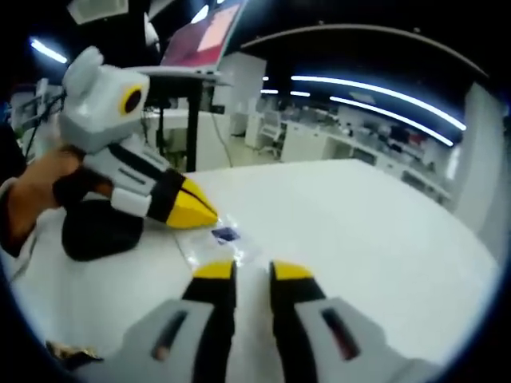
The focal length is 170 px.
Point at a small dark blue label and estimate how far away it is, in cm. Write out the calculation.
Location: (224, 236)
Edge pixels: (212, 234), (237, 234)
Span in the image = 237 - 212 = 25 px
True span ~ 2.6 cm
Distance from the camera = focal length * true span / span in the image = 170 * 2.6 / 25 = 17.7 cm
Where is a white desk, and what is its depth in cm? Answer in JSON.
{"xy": [359, 231], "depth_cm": 19.9}
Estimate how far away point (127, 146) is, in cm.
12.4
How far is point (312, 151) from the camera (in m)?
2.378
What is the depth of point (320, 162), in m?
0.510
